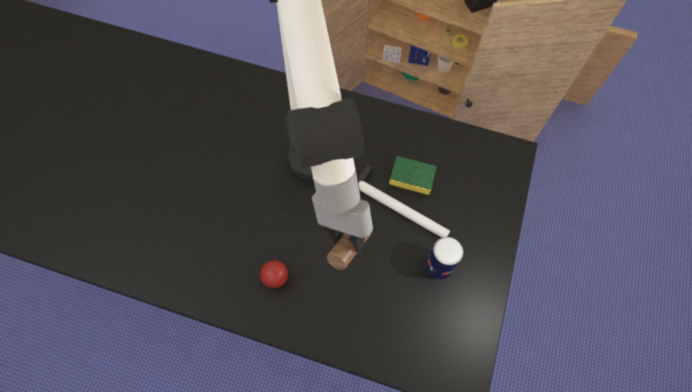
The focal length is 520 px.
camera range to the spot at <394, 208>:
4.3 feet
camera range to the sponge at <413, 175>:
4.4 feet
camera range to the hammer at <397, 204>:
4.3 feet
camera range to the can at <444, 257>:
3.8 feet
